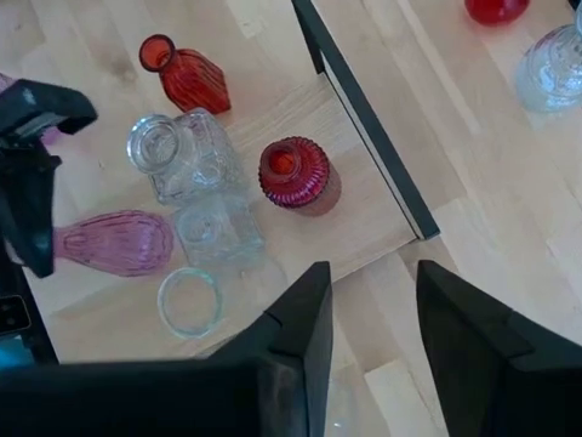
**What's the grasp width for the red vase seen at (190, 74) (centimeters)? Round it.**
About 6 cm.

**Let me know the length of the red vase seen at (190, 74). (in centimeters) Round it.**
About 11 cm.

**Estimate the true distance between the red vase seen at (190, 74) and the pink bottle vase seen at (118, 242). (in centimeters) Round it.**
About 18 cm.

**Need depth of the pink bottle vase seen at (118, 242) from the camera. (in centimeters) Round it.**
About 35 cm.

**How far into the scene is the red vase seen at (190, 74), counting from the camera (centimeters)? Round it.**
About 40 cm.

